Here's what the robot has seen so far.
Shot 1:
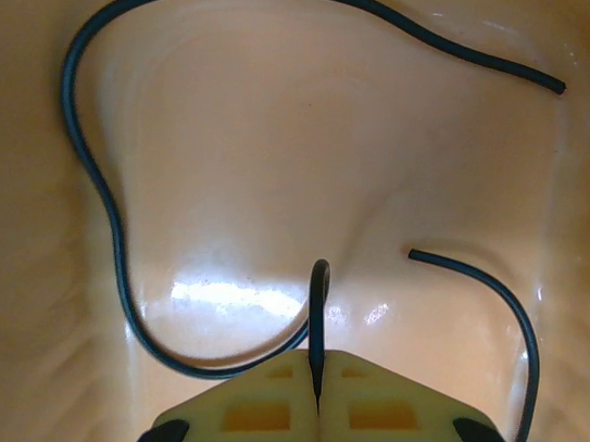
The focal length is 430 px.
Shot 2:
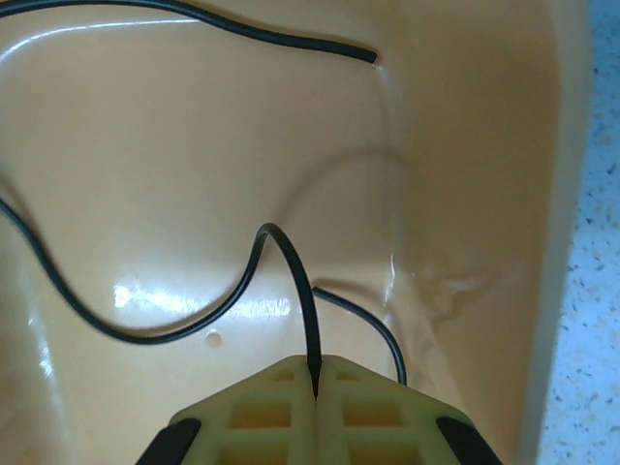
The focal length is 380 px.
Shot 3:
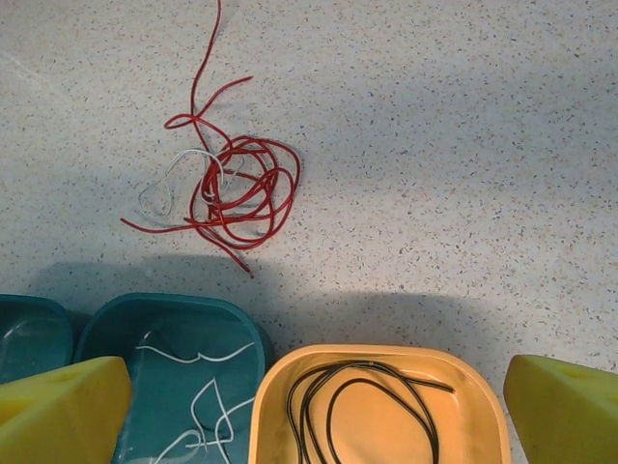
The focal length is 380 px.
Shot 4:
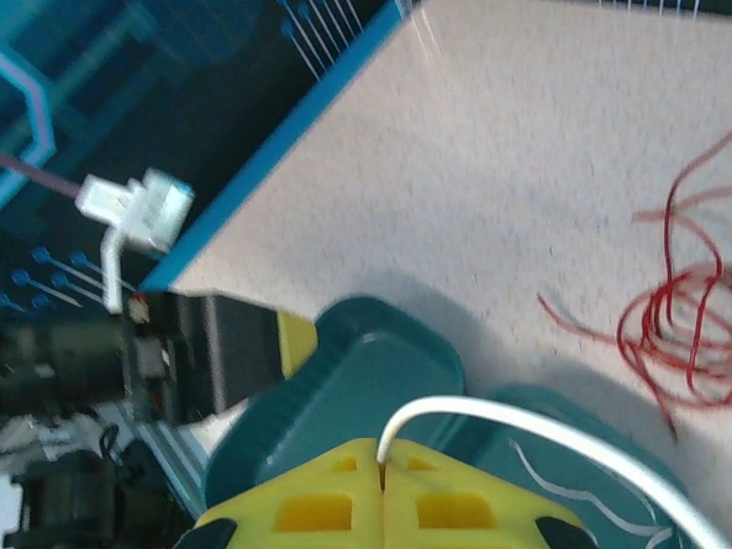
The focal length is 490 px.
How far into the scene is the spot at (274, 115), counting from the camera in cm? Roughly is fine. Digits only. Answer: 75
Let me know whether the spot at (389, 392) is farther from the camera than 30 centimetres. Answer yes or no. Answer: Yes.
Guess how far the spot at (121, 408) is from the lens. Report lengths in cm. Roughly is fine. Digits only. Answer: 60
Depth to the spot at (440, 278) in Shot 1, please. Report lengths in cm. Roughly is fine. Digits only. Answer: 13
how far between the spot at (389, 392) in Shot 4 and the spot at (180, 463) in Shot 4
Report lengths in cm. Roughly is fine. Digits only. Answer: 25
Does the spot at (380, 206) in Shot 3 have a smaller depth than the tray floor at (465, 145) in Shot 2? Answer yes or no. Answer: No.
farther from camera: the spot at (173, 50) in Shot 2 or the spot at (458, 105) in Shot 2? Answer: spot at (173, 50) in Shot 2
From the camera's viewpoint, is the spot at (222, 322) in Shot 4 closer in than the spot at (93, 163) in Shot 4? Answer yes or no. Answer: Yes.
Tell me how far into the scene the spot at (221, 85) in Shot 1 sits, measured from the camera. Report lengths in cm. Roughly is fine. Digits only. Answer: 12
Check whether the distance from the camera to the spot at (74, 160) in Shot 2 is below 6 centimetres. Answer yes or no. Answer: No.
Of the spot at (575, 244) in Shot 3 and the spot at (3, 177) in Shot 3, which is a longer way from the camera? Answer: spot at (3, 177) in Shot 3
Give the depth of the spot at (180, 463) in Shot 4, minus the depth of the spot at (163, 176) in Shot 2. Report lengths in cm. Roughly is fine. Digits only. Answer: 40
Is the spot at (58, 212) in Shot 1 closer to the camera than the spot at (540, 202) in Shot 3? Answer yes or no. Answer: Yes.
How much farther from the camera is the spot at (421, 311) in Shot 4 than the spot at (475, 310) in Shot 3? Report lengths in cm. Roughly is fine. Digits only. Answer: 18
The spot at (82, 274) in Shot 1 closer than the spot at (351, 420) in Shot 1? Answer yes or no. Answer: No.
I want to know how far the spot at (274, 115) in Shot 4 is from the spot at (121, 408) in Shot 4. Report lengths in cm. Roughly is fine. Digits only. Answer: 47
